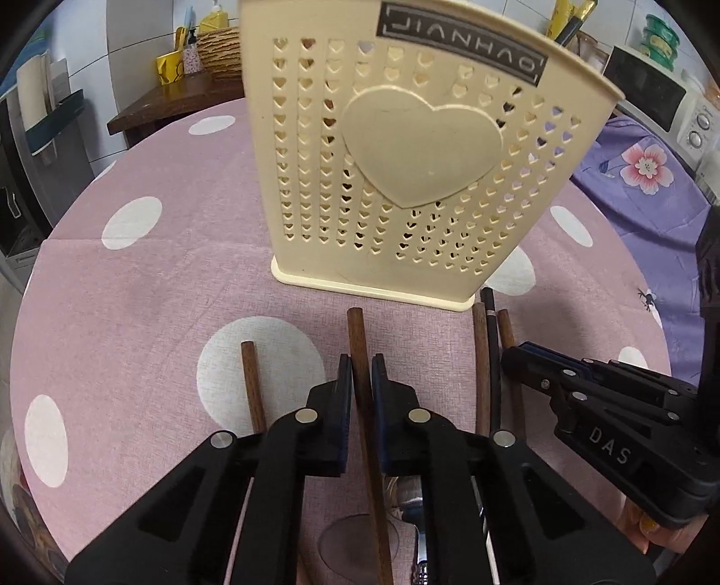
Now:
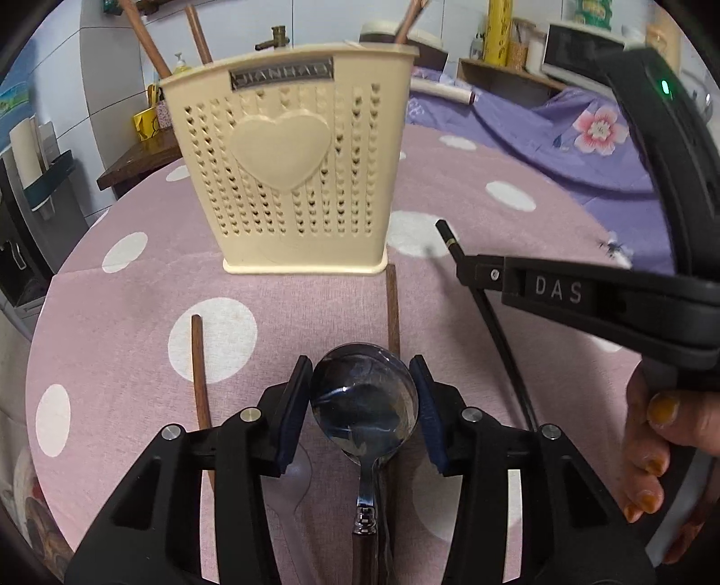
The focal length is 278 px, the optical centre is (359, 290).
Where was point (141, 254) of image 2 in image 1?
[152, 230]
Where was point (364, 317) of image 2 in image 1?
[453, 367]
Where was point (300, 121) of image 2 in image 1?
[469, 123]
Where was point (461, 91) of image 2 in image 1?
hidden
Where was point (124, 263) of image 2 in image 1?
[130, 238]
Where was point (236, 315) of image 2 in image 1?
[294, 347]
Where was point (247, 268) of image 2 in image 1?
[307, 280]
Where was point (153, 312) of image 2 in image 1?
[171, 322]
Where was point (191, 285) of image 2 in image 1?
[225, 291]
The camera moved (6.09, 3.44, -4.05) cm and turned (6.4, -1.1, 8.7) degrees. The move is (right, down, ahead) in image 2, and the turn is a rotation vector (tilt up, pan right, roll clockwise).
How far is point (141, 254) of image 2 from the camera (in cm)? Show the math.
Same point in image 1: (152, 230)
Lens distortion: too large to triangulate
Depth ≈ 22.5 cm
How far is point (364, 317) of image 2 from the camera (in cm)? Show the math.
Same point in image 1: (453, 367)
Lens distortion: small
Without the rotation = (453, 367) rotated by (-6.4, 1.1, -8.7) degrees = (476, 386)
Disparity in x = 476 - 364 = 112 px
Pixels from centre = 476 - 359 = 117 px
Depth = (focal length × move right - pixels from centre × move ahead) / disparity = (278 × 6.09 - 117 × (-4.05)) / 112 = (1693.02 - (-473.85)) / 112 = 2166.87 / 112 = 19.3 cm
